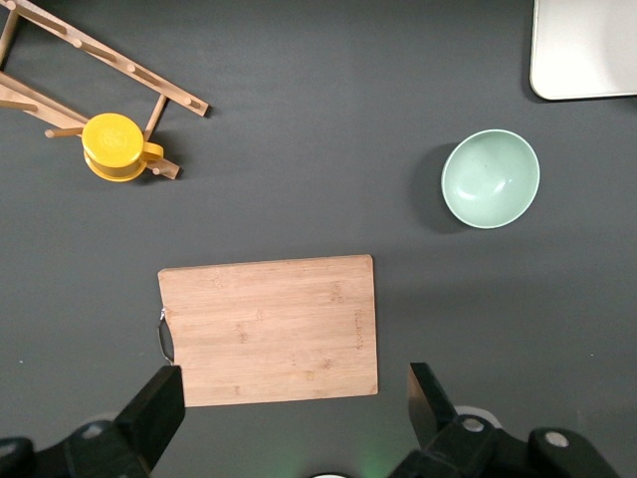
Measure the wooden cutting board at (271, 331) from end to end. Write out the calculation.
Actual span ≈ 32.4 cm
Endpoints: (172, 338), (374, 324)
Apparent span = √((374 - 172)² + (338 - 324)²) = 202 px
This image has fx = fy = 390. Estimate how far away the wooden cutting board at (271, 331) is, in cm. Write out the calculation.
Depth = focal length × actual span / apparent span = 390 × 32.4 / 202 = 62.6 cm
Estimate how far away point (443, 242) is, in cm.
59.7
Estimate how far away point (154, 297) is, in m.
0.612
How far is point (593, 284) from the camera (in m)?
0.614
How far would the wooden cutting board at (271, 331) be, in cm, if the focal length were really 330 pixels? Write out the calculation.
Depth = focal length × actual span / apparent span = 330 × 32.4 / 202 = 52.9 cm
